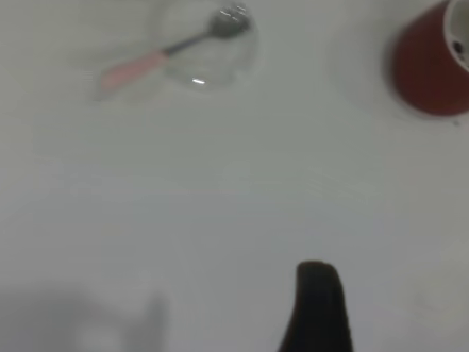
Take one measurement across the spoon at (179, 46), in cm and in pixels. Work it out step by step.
Actual size ≈ 13.8 cm
Edges: (100, 86), (247, 13)
Size in the image = √((247 - 100)² + (86 - 13)²) = 164 px
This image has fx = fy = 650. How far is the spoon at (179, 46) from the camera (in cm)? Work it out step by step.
Depth = focal length × actual size / size in the image = 650 × 13.8 / 164 = 54.7 cm
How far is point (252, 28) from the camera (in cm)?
54.4
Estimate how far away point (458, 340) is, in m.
0.53
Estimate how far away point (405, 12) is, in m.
0.59
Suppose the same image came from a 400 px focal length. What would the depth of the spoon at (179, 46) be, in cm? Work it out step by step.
Depth = focal length × actual size / size in the image = 400 × 13.8 / 164 = 33.7 cm
